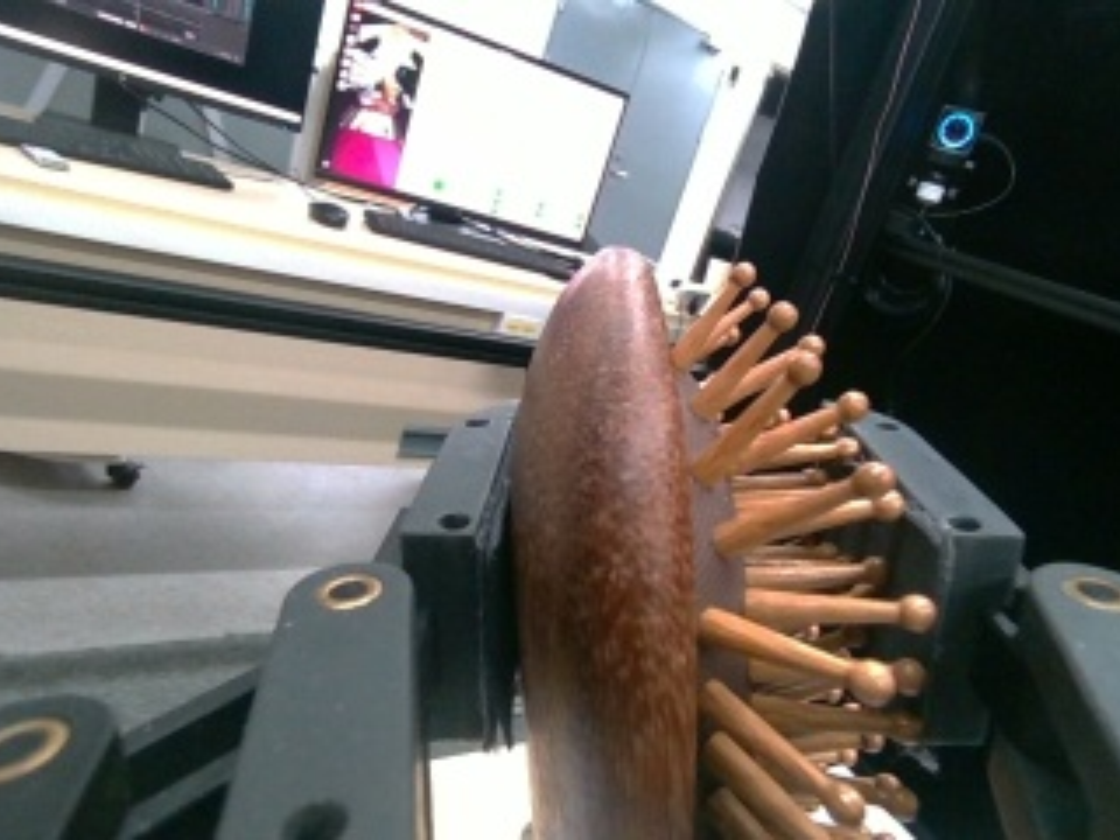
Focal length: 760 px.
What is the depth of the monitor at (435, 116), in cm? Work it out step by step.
Physical span ≈ 61.5 cm
Edge pixels: (329, 84), (608, 168)
Apparent span = √((608 - 329)² + (168 - 84)²) = 291 px
Depth = focal length × physical span / apparent span = 760 × 61.5 / 291 = 160.6 cm
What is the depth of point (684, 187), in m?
4.88
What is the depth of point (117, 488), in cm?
166.7
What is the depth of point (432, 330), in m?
1.05
